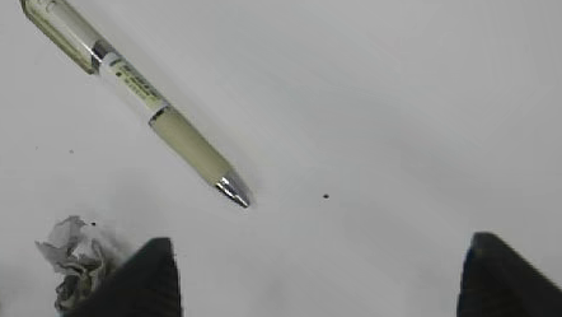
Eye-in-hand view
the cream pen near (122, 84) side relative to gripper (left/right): left
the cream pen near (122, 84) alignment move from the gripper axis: 7.9 cm to the left, 2.2 cm down
